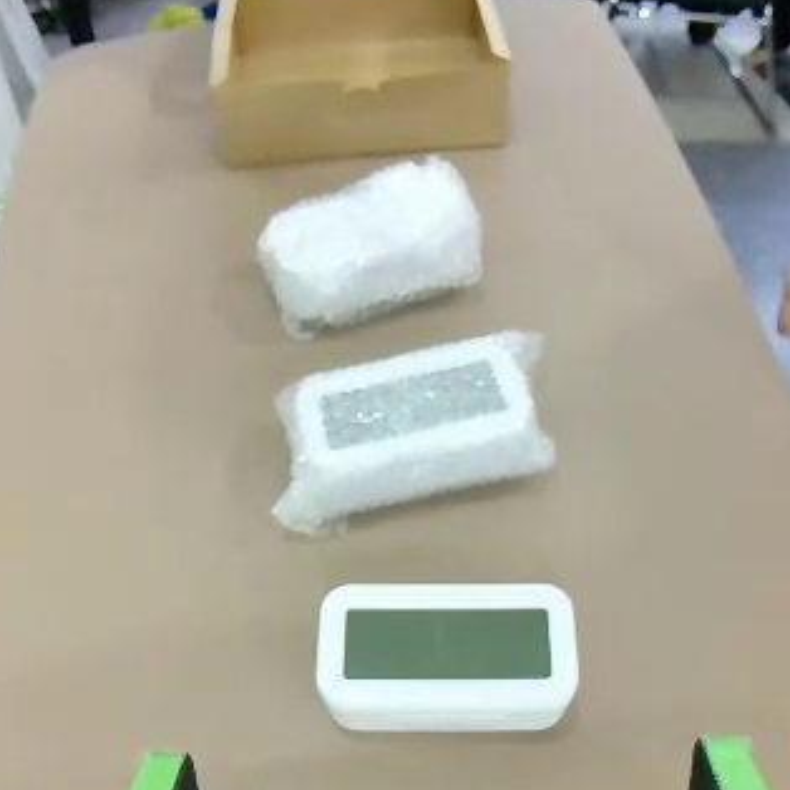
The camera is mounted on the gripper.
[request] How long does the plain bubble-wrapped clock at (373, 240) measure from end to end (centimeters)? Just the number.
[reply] 15.2
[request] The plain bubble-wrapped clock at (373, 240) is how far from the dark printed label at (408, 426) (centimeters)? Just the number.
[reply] 15.5
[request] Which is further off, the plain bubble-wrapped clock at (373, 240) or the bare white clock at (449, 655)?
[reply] plain bubble-wrapped clock
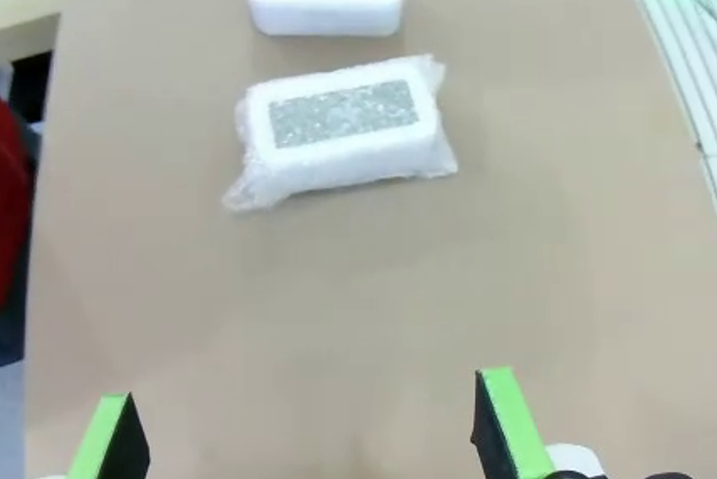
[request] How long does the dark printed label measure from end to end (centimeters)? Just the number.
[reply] 10.8
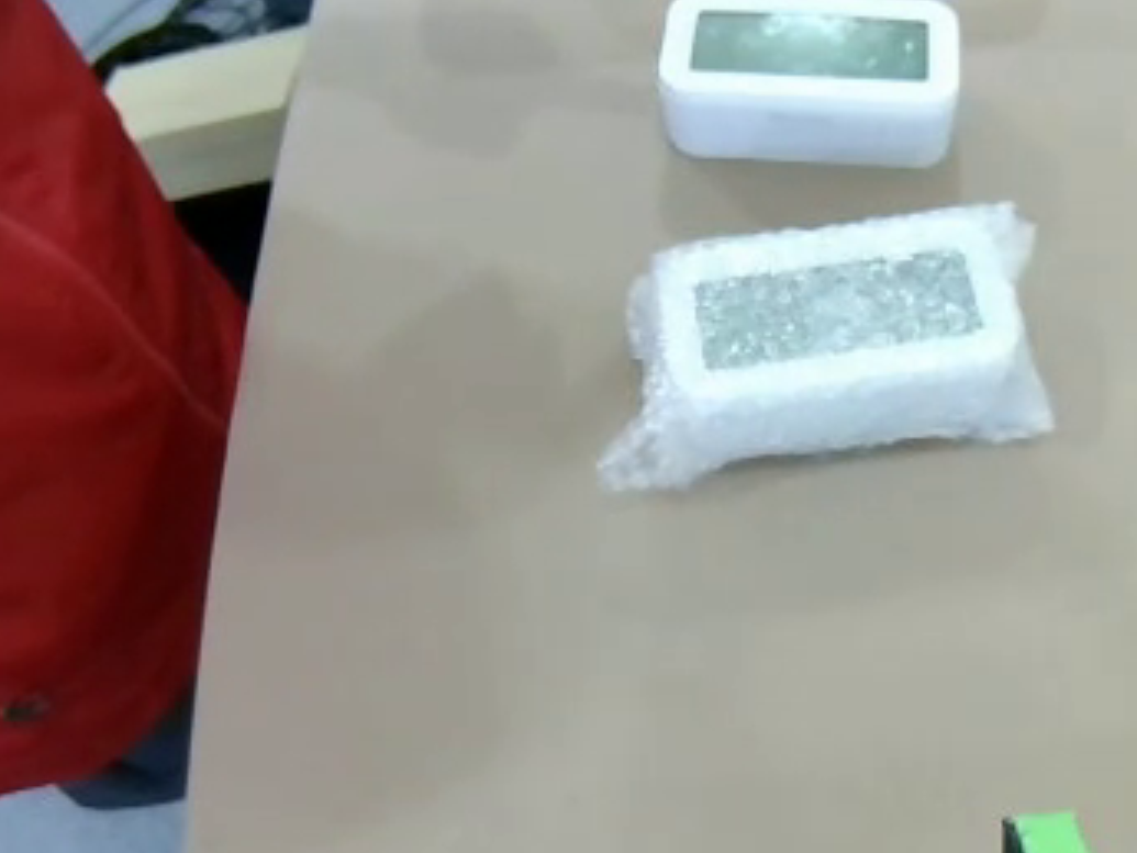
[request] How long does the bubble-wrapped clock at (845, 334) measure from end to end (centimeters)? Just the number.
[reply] 14.8
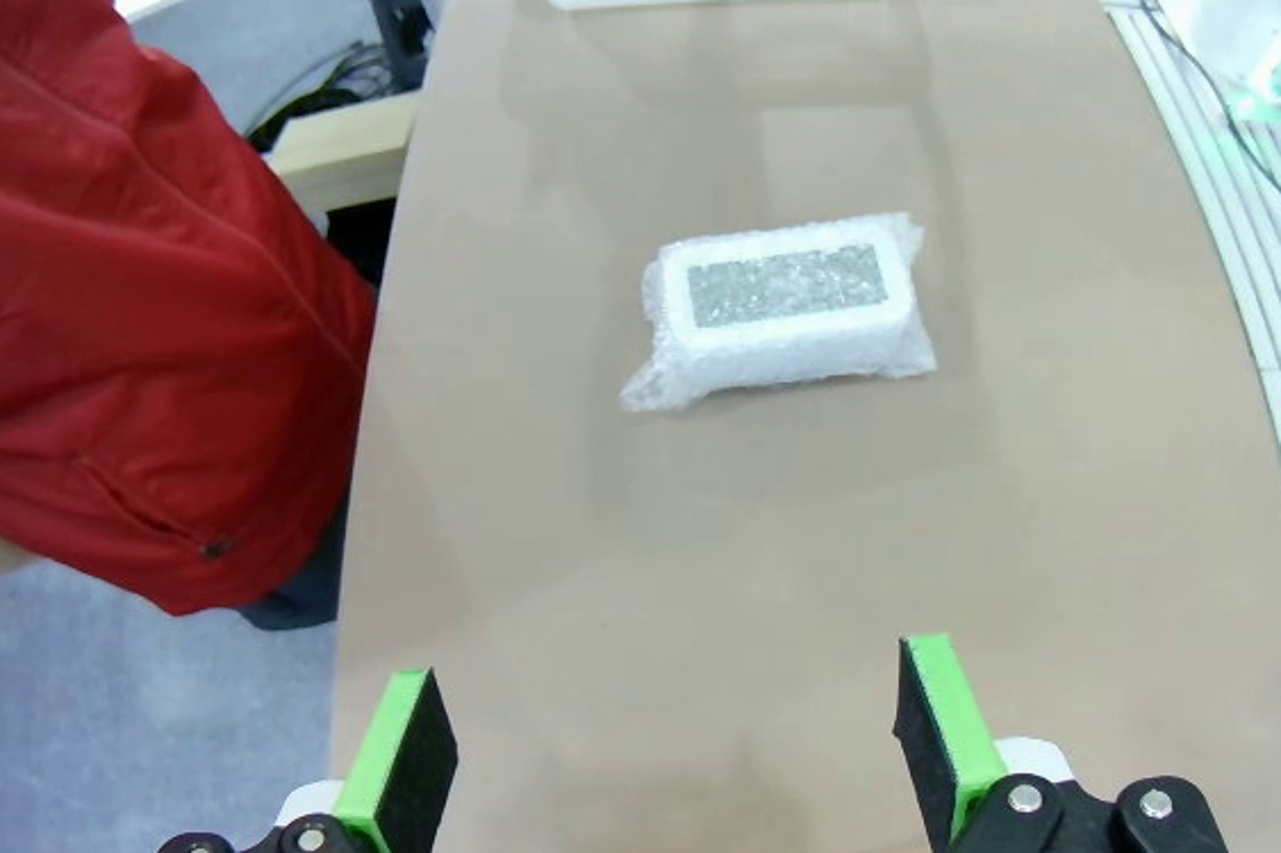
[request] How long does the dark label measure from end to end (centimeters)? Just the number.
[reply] 10.8
